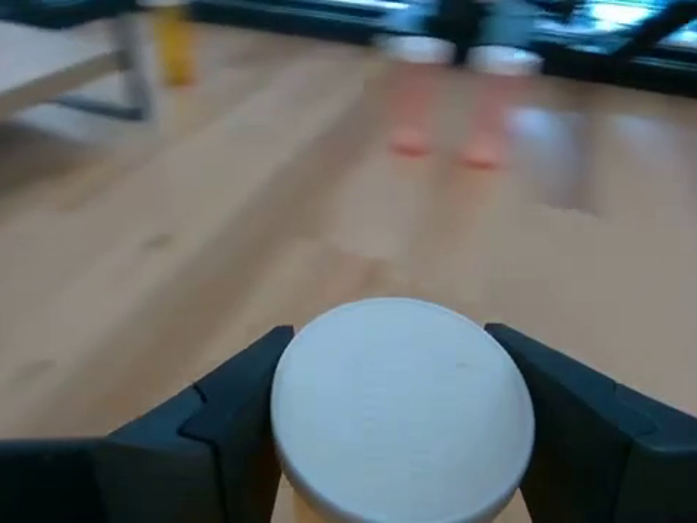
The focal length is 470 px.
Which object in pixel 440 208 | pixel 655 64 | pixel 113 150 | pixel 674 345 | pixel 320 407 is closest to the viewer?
pixel 320 407

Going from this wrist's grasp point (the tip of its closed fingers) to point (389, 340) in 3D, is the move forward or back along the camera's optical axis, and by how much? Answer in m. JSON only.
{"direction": "back", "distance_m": 0.025}

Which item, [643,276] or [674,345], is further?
[643,276]

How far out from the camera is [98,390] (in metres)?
0.152

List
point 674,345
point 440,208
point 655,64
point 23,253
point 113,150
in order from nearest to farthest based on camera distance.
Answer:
point 674,345 → point 23,253 → point 440,208 → point 113,150 → point 655,64

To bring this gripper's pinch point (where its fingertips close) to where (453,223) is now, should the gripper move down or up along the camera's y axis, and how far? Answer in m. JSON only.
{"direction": "up", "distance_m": 0.039}

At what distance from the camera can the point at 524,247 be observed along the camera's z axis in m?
0.221

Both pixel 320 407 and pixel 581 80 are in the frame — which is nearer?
pixel 320 407

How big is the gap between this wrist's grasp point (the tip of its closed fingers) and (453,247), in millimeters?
118

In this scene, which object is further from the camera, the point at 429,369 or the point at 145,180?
the point at 145,180

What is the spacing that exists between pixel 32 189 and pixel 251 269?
0.135 metres

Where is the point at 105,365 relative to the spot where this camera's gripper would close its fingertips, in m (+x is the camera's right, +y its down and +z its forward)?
(-0.093, 0.015, 0.050)

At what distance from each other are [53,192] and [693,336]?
0.300 metres

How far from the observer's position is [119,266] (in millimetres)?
198

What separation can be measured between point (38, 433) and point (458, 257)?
6.67 inches

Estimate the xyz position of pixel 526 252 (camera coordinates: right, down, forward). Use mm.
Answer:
(82, -4, 218)

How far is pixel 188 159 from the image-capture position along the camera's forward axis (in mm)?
272

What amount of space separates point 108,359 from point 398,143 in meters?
0.199

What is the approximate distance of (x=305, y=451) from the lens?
6.8 centimetres

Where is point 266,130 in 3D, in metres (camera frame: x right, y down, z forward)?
(-0.053, -0.085, 0.305)

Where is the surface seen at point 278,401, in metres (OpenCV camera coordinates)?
(-0.011, 0.022, 0.075)

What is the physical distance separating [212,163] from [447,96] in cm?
19.2

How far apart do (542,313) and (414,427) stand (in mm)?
135

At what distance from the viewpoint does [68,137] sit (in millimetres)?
288

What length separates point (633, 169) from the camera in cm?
28.4

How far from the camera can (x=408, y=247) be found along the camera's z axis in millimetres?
216

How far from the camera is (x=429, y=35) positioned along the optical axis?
1.370ft
